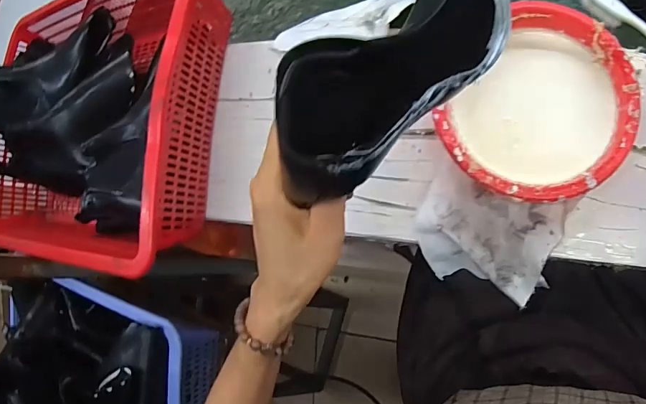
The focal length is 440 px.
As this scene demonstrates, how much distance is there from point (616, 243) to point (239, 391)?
1.270 ft

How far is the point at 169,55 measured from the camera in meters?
0.416

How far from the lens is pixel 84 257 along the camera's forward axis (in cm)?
43.8

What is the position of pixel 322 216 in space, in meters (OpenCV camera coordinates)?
(0.000, 0.010, 0.290)

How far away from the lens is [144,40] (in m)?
0.635

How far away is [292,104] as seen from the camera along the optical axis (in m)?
0.221

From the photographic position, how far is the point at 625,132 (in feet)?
1.055

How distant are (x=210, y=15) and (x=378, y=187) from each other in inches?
11.93

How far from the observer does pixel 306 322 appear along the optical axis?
126.3 cm

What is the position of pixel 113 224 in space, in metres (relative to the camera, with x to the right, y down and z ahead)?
(-0.267, 0.023, 0.511)

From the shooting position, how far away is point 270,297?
0.299m

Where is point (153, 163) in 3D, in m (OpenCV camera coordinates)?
(-0.170, -0.038, 0.413)

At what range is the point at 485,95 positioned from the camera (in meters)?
0.392

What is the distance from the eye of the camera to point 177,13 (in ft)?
1.377
